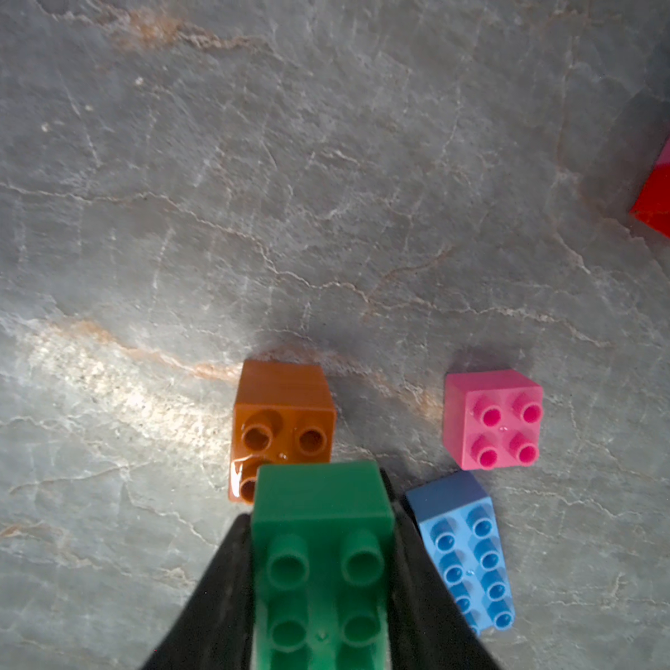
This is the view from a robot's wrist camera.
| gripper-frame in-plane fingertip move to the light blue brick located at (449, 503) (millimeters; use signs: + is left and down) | [-55, 45] |
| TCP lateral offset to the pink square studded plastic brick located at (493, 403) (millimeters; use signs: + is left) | -65 |
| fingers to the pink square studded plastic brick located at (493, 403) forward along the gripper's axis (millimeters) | 52 |
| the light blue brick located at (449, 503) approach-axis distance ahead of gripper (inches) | 1.9 |
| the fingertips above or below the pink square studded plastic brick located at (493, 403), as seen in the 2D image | below |
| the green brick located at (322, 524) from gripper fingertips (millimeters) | 19 |
